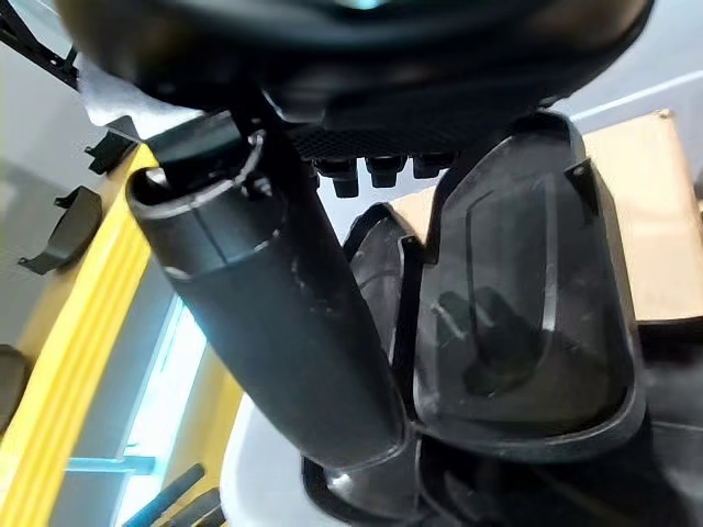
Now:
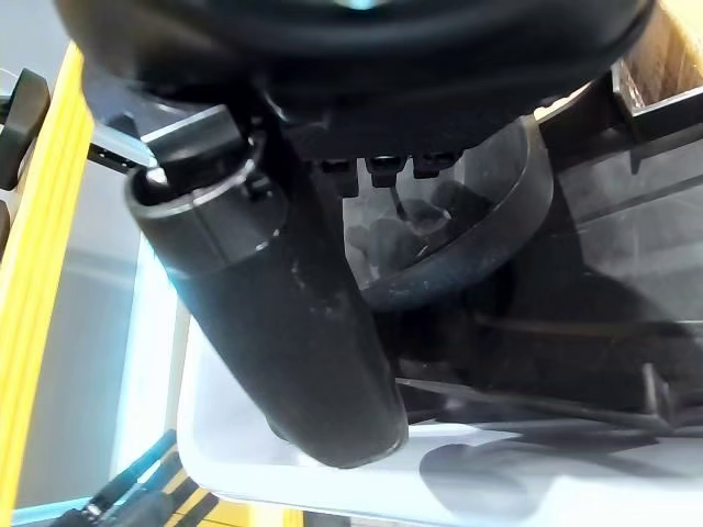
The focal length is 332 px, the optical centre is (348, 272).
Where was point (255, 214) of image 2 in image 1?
on the gripper
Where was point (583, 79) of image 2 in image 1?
on the gripper
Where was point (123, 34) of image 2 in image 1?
on the gripper
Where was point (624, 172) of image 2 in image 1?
out of view
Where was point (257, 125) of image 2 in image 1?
on the gripper
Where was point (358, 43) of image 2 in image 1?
on the gripper
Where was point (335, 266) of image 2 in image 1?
on the gripper
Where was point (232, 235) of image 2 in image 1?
on the gripper
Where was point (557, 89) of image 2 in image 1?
on the gripper
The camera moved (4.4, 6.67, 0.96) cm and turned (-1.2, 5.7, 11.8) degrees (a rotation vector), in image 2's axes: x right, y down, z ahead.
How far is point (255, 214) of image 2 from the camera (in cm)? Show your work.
In image 1: it moves with the camera, so can't triangulate
Depth ≈ 5.2 cm
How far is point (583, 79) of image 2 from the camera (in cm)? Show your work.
In image 1: it moves with the camera, so can't triangulate
Depth ≈ 5.1 cm
